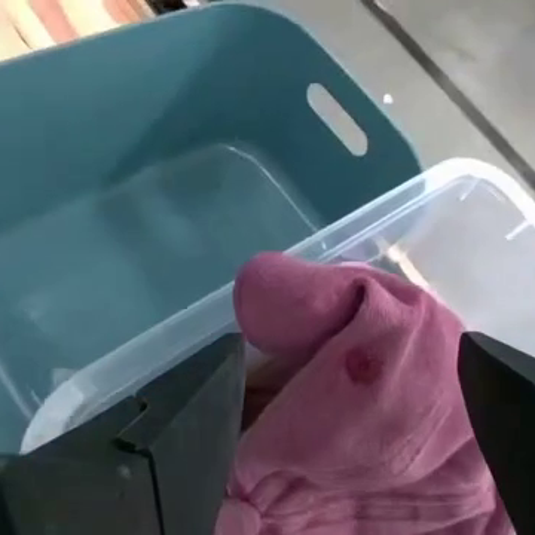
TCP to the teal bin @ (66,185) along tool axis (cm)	23
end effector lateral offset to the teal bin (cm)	left by 18
